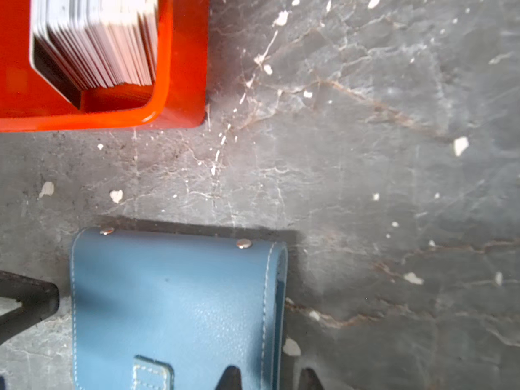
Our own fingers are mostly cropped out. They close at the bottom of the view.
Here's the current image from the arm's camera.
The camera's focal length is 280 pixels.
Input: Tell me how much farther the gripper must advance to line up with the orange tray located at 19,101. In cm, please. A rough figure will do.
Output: Around 8 centimetres.
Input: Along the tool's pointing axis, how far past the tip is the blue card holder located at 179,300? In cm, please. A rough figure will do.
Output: Around 3 centimetres.
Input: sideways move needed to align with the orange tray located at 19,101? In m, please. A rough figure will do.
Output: Left by 0.11 metres.
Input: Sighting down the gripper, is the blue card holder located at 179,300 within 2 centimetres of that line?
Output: Nope.
